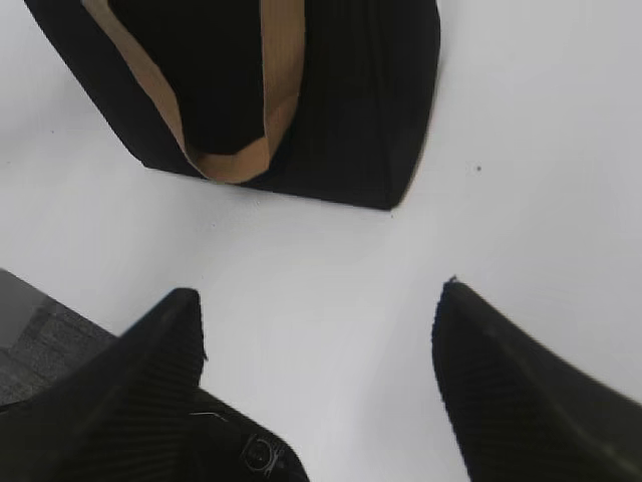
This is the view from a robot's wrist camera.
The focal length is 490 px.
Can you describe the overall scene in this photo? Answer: A pale, nearly white surface fills most of the view, with a black item bearing a tan, curved band at the top. Two dark gripper fingers reach in from the bottom corners. At the lower left there is also a glossy black item with a round, button-like detail, next to something grey.
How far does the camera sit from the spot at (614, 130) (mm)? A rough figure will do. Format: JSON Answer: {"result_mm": 378}
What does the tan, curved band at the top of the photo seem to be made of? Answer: It looks like it could be cardboard or leather, though the material isn't certain.
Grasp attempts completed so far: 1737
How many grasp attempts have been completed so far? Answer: So far, 1737 grasp attempts have been completed.
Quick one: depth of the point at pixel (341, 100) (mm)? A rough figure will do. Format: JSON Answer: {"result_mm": 298}
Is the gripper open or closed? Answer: It is open.
